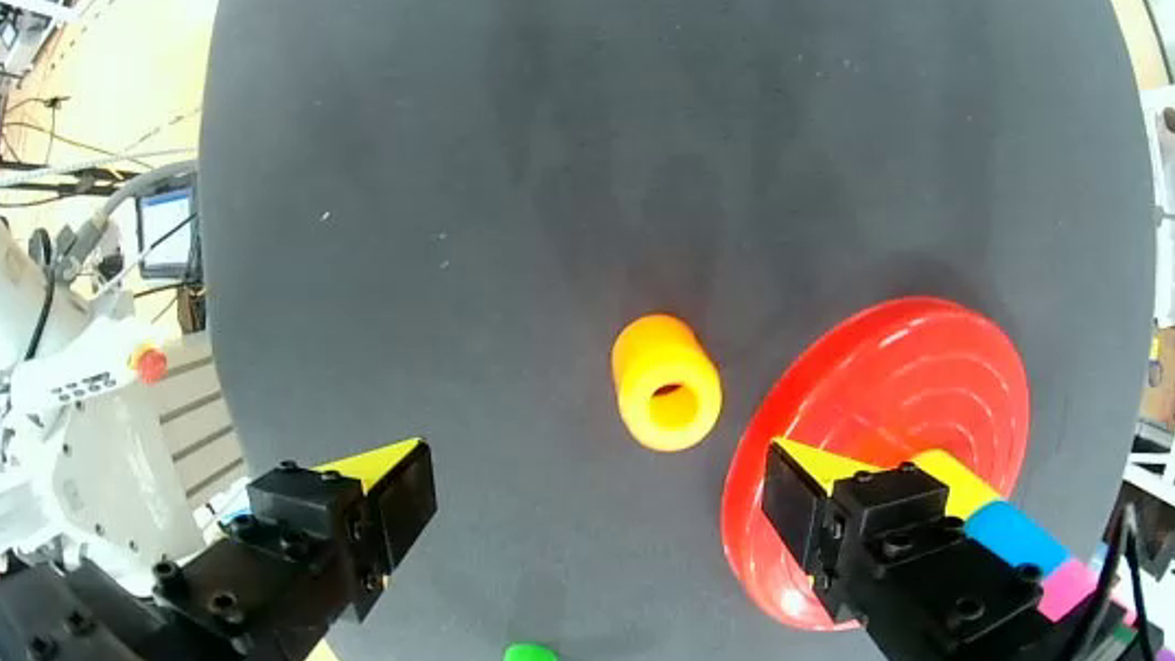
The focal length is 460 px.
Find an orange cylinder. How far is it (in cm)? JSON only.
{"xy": [664, 370], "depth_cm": 11.5}
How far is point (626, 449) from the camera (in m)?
0.17
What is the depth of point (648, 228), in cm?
16.3
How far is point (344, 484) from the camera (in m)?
0.07
